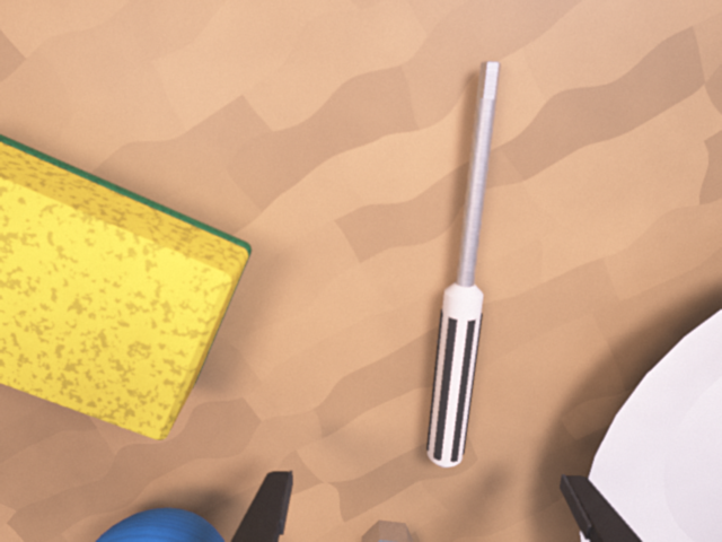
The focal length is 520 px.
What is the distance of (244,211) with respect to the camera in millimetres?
170

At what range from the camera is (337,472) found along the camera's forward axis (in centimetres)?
20.4

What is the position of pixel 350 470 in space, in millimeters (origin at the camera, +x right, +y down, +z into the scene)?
(-4, 78, 204)

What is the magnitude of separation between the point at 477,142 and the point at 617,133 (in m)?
0.05

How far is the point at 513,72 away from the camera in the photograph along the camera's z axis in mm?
157

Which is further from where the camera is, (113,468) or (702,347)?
(113,468)

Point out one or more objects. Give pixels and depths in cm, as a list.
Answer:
- sponge (106,293): 14.2 cm
- screwdriver (463,296): 16.8 cm

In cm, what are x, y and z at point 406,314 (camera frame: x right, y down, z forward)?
(1.6, 1.5, 18.3)

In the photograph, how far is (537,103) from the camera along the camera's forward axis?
16.0cm

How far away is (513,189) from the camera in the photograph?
169 millimetres

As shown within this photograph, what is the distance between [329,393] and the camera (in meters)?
0.19

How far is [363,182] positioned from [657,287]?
0.355 feet

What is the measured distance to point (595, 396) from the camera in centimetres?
19.5

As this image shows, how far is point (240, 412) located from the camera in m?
0.19

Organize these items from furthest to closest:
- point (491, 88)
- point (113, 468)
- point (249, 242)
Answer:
point (113, 468), point (249, 242), point (491, 88)

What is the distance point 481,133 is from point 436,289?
0.05m

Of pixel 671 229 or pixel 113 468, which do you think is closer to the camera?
pixel 671 229
